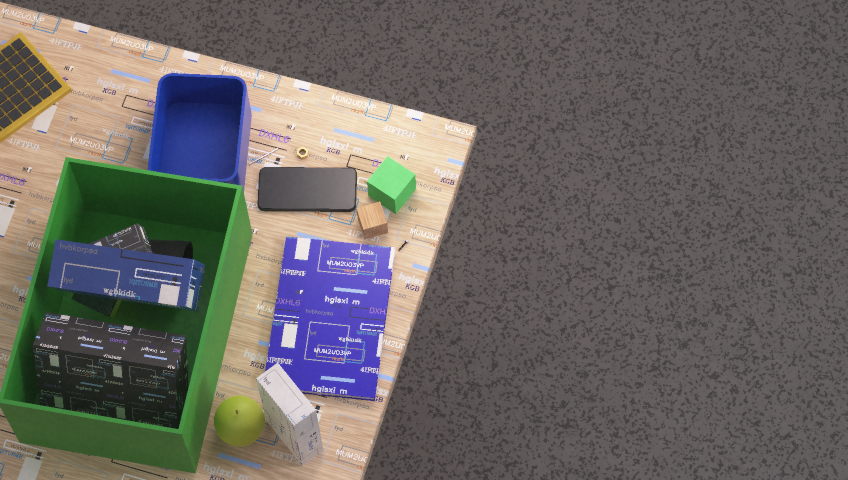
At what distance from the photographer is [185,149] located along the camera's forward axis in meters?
3.514

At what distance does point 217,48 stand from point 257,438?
1.202 m

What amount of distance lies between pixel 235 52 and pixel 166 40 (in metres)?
0.132

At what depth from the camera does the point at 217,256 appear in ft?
11.288

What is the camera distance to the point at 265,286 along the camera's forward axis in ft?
11.229

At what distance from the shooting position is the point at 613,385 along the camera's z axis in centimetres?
402.0

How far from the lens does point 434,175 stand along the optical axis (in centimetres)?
349.1

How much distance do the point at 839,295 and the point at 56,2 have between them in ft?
5.077

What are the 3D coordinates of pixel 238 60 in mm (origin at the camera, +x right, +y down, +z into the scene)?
(-344, -333, 4295)

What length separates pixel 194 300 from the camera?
3.240 meters

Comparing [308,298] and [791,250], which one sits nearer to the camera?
[308,298]

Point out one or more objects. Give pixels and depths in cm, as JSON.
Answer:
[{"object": "block", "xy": [391, 184], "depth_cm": 342.9}, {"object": "cube", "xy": [372, 220], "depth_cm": 342.2}]

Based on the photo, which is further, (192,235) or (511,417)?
(511,417)

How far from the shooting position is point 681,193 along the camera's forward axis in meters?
4.166

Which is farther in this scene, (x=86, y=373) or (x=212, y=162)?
(x=212, y=162)

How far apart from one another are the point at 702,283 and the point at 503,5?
663 mm

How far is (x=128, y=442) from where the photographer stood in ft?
10.602

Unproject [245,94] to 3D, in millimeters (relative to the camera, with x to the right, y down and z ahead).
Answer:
(-266, -217, 3453)
